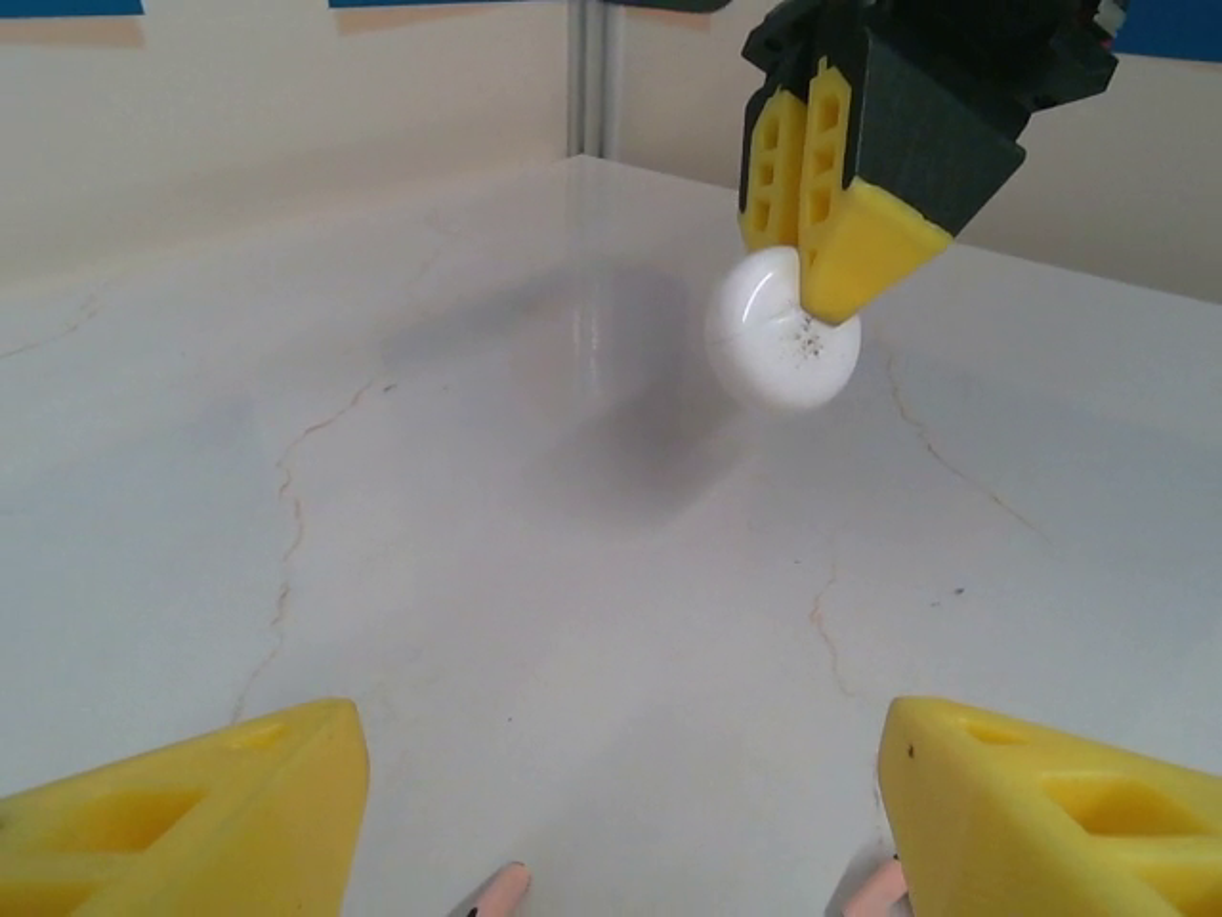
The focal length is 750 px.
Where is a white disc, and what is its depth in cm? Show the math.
Position in the image: (779, 335)
Endpoints: (725, 281), (834, 394)
Size in the image = √((834 - 725)² + (394 - 281)²) = 157 px
Physical size ≈ 4.6 cm
Depth = focal length · physical size / size in the image = 750 · 4.6 / 157 = 22.0 cm
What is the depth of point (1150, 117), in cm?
49.4
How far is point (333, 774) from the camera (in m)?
0.080
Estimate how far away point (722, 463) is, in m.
0.302
